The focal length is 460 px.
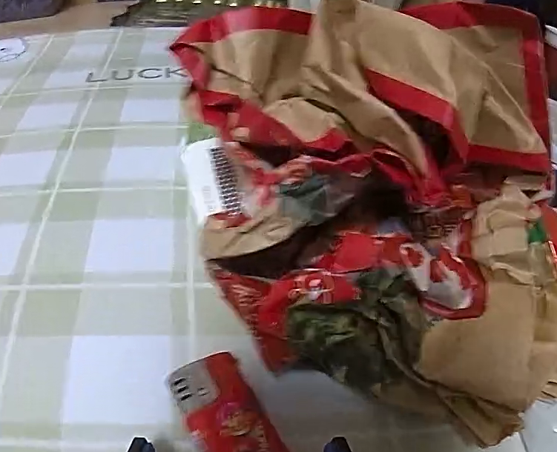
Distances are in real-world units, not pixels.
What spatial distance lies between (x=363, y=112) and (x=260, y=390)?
0.092m

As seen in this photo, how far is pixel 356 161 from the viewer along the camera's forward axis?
12.4 cm

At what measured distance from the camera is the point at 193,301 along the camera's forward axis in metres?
0.164

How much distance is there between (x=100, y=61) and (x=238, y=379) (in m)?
0.300

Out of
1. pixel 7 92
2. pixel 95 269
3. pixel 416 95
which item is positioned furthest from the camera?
pixel 7 92

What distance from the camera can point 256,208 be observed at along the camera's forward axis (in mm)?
129

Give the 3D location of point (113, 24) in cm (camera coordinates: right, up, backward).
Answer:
(-18.2, 24.7, -47.7)

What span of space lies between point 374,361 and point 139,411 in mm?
74

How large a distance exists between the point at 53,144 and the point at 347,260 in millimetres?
192

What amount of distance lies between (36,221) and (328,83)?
5.44 inches

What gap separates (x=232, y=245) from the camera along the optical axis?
5.06 inches

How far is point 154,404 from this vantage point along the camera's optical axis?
130 millimetres

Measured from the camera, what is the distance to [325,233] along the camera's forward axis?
5.08 inches

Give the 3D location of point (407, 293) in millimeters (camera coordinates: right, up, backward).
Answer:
(35, -17, -118)

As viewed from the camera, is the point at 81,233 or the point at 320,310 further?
the point at 81,233

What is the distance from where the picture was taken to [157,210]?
0.200 meters

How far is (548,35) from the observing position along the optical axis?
556 mm

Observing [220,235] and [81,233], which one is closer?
[220,235]

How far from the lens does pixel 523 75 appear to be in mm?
126

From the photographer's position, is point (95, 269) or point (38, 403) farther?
point (95, 269)

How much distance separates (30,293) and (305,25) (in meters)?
0.136

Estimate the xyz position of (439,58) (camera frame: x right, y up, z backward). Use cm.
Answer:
(4.5, 4.9, -11.8)

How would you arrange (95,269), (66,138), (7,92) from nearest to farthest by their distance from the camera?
(95,269)
(66,138)
(7,92)
